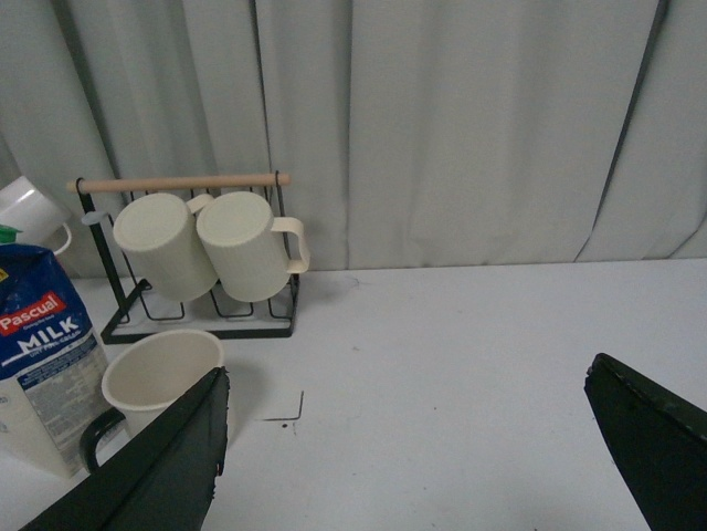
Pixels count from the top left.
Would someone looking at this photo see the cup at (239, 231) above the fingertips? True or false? true
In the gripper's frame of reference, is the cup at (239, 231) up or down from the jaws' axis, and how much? 11.0 centimeters down
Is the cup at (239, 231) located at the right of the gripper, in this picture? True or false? false
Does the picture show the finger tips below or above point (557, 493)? above
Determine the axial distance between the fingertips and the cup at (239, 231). 31.0 centimeters
